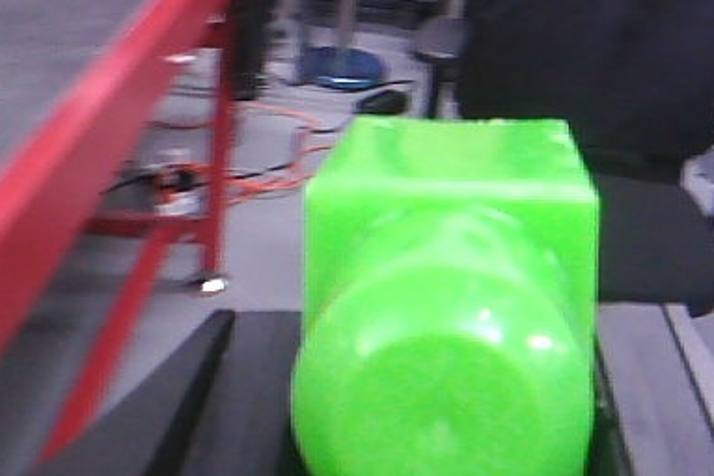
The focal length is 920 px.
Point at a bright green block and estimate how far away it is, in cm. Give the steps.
Location: (442, 400)
Edge pixels: (300, 354), (590, 362)
Apparent size = √((590 - 300)² + (362 - 354)²) = 290 px
Real size ≈ 2.8 cm
Distance = focal length × real size / apparent size = 920 × 2.8 / 290 = 8.9 cm
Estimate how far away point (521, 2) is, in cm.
173.5
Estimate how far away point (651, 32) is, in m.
1.726
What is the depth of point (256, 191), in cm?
220.2
